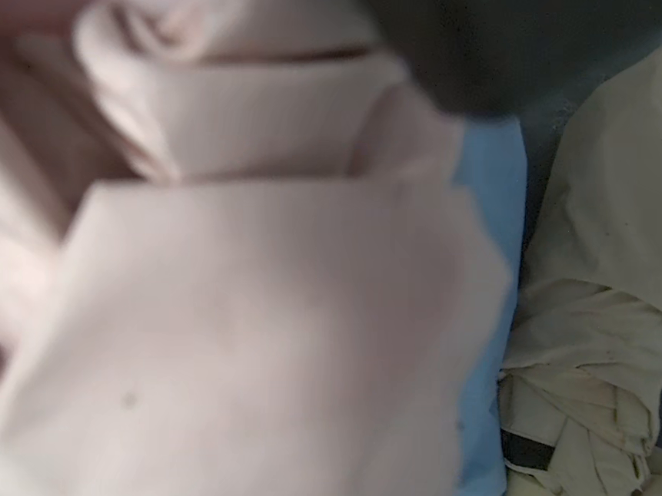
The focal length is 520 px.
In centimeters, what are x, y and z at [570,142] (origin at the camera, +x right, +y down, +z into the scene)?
(10.6, -4.7, 28.6)

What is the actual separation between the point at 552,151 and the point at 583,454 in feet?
0.463

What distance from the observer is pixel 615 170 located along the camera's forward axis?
26.5 cm

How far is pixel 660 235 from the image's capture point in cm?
26.4

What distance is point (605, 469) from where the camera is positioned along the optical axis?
0.257 metres

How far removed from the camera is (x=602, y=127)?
0.273 metres

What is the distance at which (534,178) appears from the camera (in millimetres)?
310

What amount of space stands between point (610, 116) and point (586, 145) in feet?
0.047

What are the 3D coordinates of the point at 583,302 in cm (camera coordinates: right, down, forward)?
(9.9, 2.1, 25.7)

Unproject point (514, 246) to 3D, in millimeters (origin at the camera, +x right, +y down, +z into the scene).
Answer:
(73, -1, 255)

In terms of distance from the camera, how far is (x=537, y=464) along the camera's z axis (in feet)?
0.821

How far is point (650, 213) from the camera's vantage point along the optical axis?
26.3cm

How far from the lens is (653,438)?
268 mm

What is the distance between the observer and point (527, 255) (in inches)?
10.88
